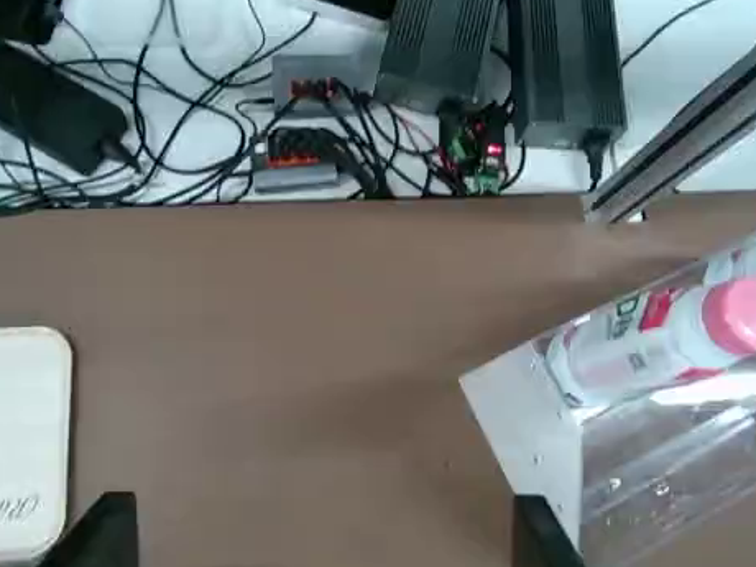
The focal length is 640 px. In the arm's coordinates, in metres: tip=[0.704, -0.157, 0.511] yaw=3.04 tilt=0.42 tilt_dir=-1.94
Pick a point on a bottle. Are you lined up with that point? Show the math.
Bottle: at (643, 344)
Going straight down, the gripper lands at: (304, 485)
Offset right in the picture ≈ 0.195 m
Offset up in the picture ≈ 0.083 m
Picture right, in the arm's axes = (cos(yaw), sin(yaw)) = (cos(3.04), sin(3.04)) = (-0.995, 0.101)
Picture up, in the arm's axes = (-sin(yaw), cos(yaw)) = (-0.101, -0.995)
Move = offset right × picture right + offset up × picture up = 0.195 × (-0.995, 0.101) + 0.083 × (-0.101, -0.995) = (-0.202, -0.063) m
New position = tip + move = (0.704, -0.157) + (-0.202, -0.063) = (0.502, -0.220) m
Distance to move = √((-0.202)² + (-0.063)²) = 0.212 m
Lined up (within 0.02 m)? 0.212 ≥ 0.02, so no
